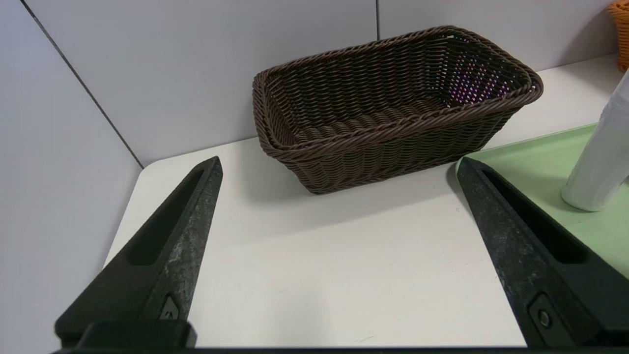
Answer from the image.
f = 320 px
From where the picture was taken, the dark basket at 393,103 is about 48cm away.
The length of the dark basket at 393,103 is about 29cm.
